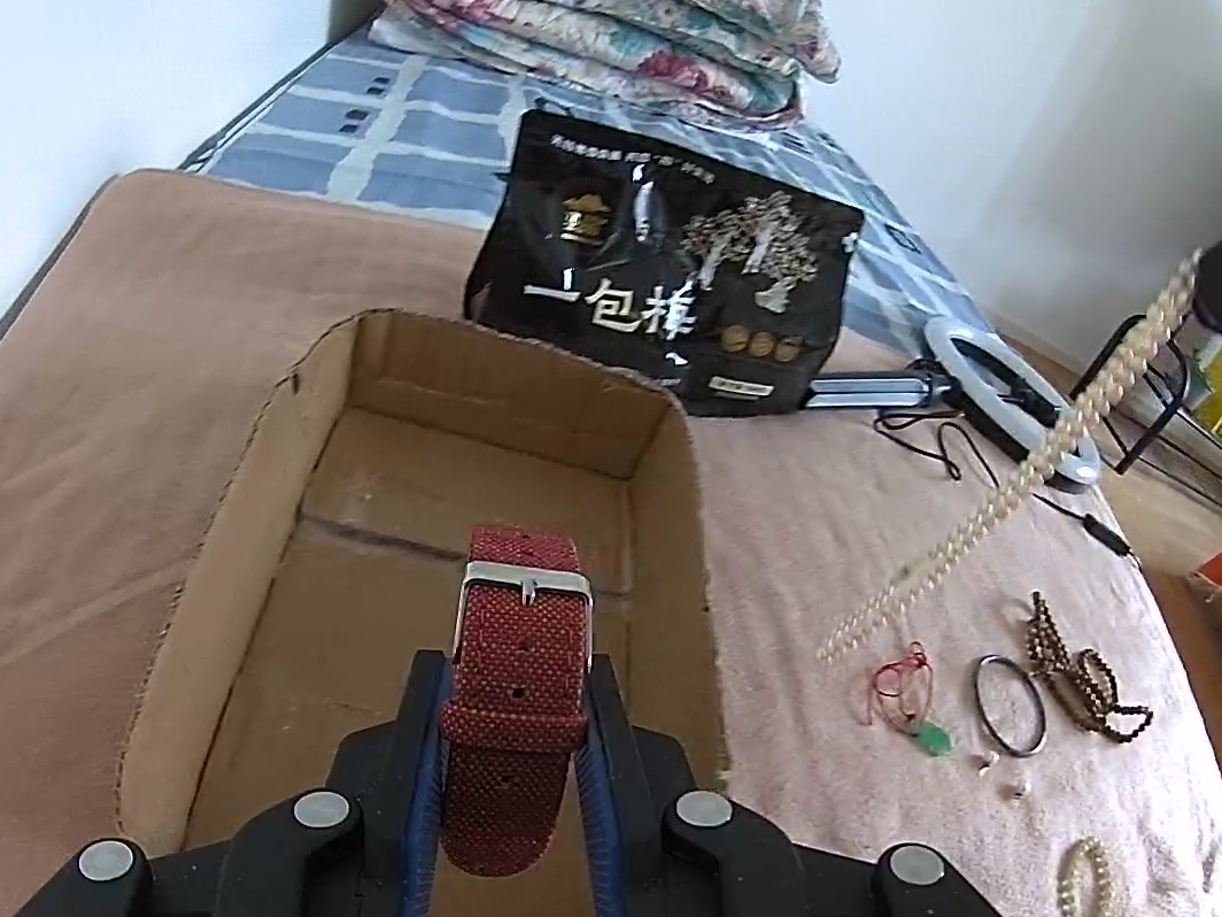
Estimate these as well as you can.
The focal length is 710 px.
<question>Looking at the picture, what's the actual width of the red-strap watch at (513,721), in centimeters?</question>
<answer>1.9cm</answer>
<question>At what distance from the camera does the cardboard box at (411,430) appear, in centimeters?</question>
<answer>35.2cm</answer>
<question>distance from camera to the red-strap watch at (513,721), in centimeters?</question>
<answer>9.6cm</answer>
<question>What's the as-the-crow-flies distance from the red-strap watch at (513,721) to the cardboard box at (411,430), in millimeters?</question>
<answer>268mm</answer>
